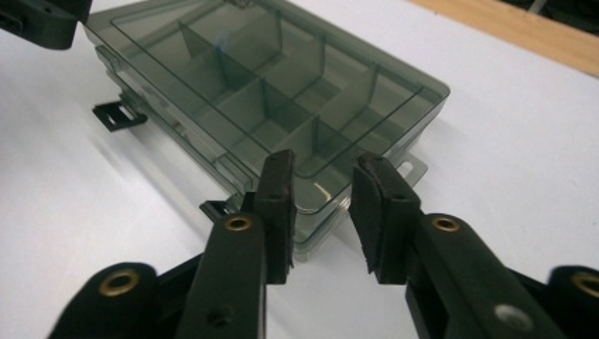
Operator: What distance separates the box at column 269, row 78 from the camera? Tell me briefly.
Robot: The z-distance from the camera to the box at column 269, row 78 is 8.2 inches.
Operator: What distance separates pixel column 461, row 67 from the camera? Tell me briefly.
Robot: The z-distance from the camera to pixel column 461, row 67 is 10.4 inches.
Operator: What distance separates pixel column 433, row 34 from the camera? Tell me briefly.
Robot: The z-distance from the camera to pixel column 433, row 34 is 11.3 inches.
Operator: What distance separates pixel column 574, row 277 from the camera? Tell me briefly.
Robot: The z-distance from the camera to pixel column 574, row 277 is 2.4 inches.
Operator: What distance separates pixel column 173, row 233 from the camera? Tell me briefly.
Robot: The z-distance from the camera to pixel column 173, row 233 is 7.6 inches.
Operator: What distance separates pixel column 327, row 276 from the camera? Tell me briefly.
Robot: The z-distance from the camera to pixel column 327, row 276 is 6.9 inches.
